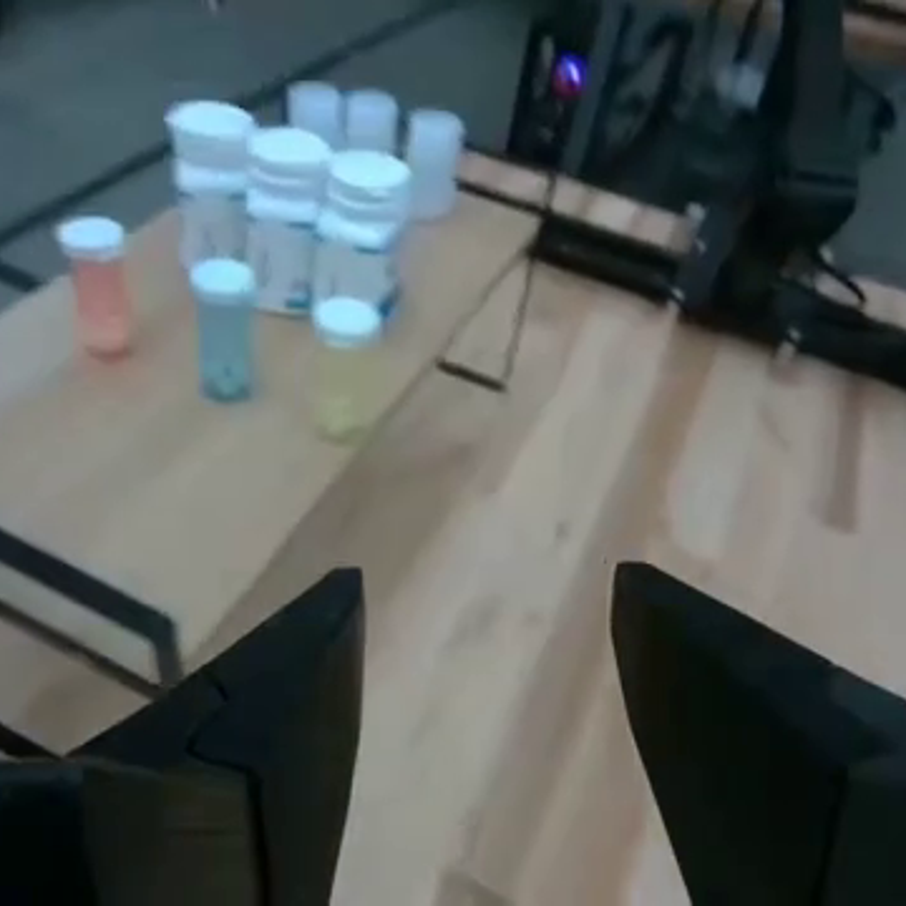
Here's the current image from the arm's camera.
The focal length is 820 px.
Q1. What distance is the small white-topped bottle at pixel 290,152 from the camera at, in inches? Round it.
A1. 15 inches

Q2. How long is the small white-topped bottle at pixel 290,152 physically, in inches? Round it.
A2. 4 inches

